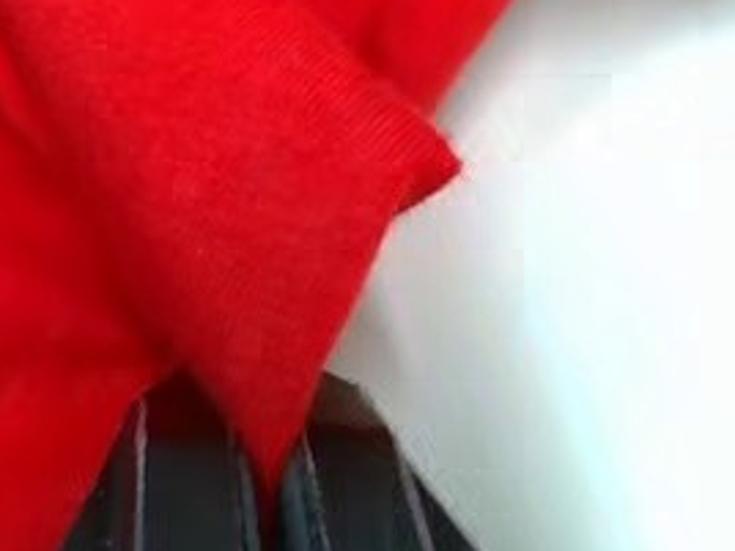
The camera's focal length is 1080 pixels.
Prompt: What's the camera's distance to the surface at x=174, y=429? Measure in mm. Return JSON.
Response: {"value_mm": 71}

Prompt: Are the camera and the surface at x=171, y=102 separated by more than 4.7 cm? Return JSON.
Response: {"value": true}

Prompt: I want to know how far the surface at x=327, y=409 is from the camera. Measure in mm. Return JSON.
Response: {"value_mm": 74}

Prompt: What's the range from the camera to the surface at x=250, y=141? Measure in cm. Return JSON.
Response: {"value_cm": 8.1}

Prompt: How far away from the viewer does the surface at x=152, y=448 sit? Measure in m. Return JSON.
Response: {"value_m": 0.069}

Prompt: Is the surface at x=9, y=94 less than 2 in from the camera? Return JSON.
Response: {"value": false}

